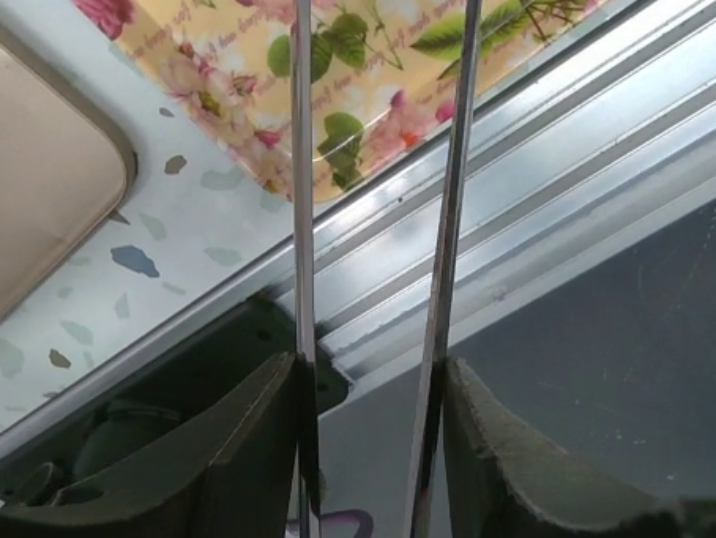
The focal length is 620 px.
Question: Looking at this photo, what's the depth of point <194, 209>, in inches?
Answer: 10.1 inches

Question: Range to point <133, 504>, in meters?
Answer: 0.067 meters

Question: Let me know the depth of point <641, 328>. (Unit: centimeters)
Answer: 28.3 centimeters

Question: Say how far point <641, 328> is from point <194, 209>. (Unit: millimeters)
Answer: 210 millimeters

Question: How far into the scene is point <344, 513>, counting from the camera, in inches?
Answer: 14.1 inches

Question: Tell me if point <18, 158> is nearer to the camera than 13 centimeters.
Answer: No

